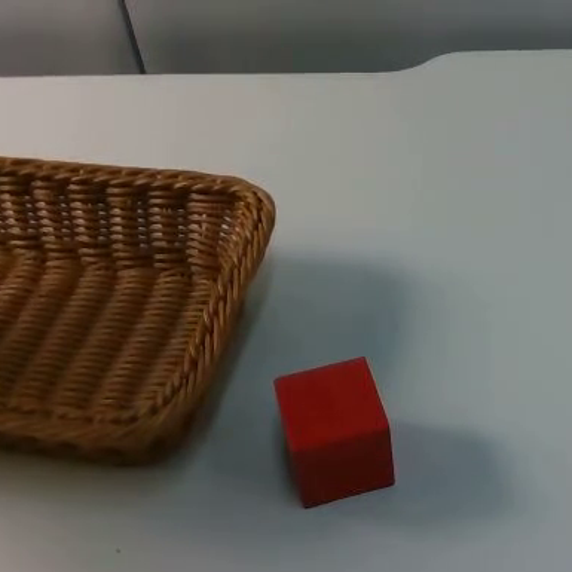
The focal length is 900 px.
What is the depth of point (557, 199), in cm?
63.0
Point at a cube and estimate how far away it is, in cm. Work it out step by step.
Pixel: (335, 433)
Edges: (319, 368), (350, 495)
Apparent span = sqrt((350 - 319)^2 + (495 - 368)^2) = 131 px
Actual span ≈ 6.7 cm
Depth = focal length * actual span / apparent span = 900 * 6.7 / 131 = 46.0 cm
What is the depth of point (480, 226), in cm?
61.4
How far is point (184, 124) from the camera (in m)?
0.715
